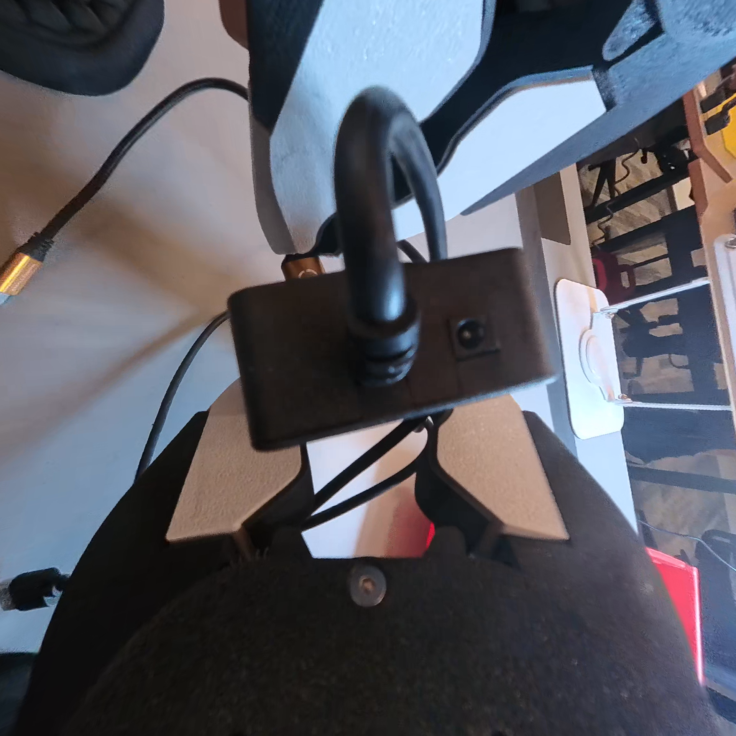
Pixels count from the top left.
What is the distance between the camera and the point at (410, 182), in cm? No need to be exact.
roughly 6 cm
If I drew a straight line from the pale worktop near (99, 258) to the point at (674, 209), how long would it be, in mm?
roughly 4819 mm
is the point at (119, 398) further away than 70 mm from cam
yes
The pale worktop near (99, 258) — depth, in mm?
roughly 170 mm
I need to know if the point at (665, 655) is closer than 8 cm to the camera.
yes
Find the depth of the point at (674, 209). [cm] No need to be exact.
roughly 323 cm
